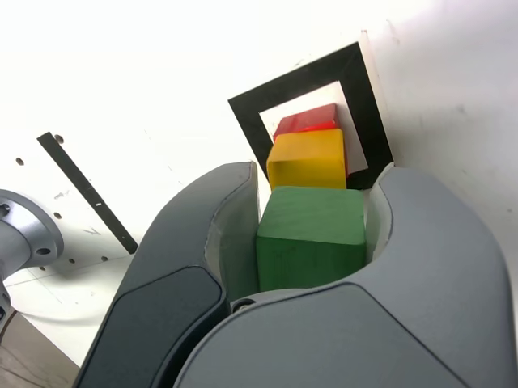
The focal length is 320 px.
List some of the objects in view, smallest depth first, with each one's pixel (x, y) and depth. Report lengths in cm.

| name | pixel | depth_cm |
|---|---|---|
| yellow block | [312, 158] | 16.3 |
| red block | [324, 117] | 20.3 |

